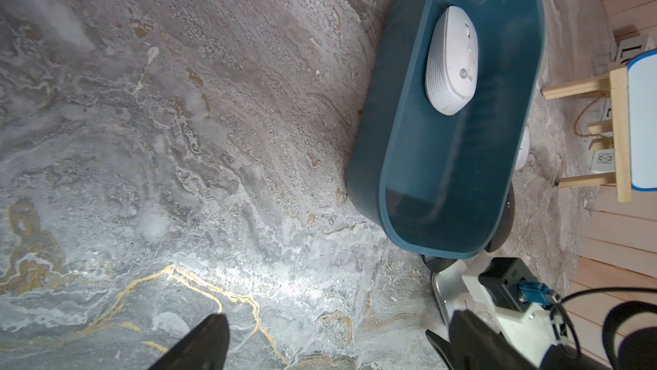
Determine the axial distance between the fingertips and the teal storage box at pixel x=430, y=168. 180 millimeters
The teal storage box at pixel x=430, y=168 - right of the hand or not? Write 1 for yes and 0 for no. 1
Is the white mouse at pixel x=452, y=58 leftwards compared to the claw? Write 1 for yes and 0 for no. 0
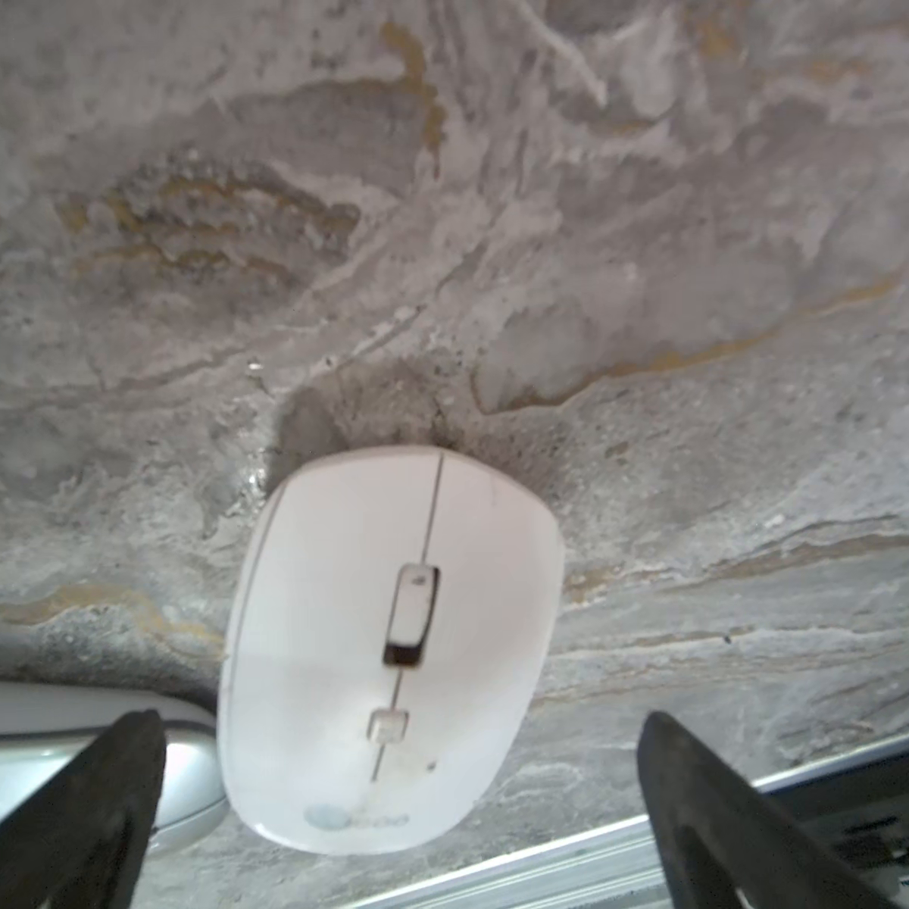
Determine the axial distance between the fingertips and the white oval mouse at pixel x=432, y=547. 8 millimeters
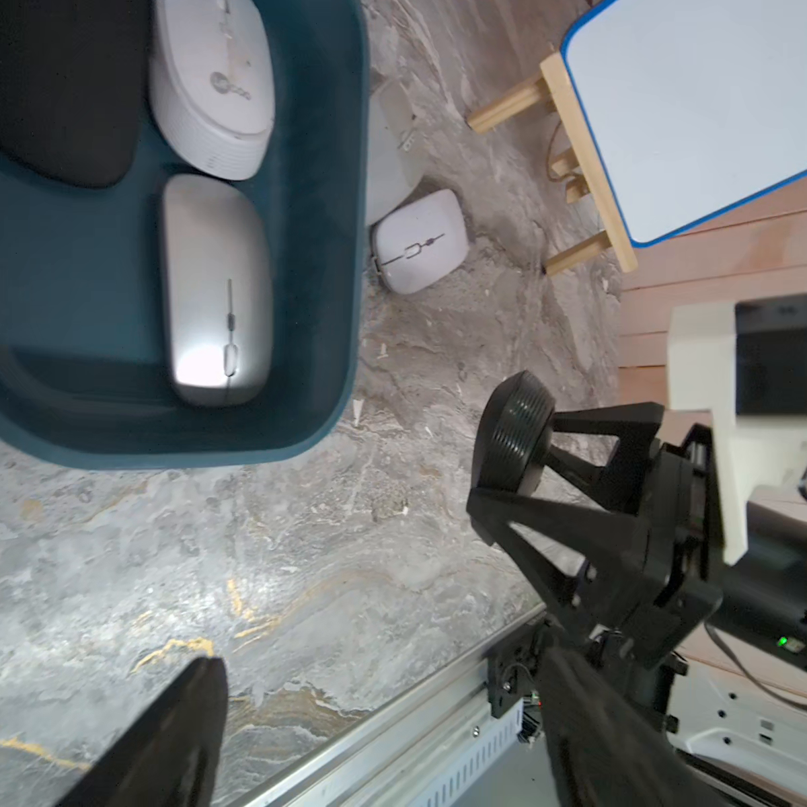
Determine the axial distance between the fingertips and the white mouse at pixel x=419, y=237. 285 millimeters
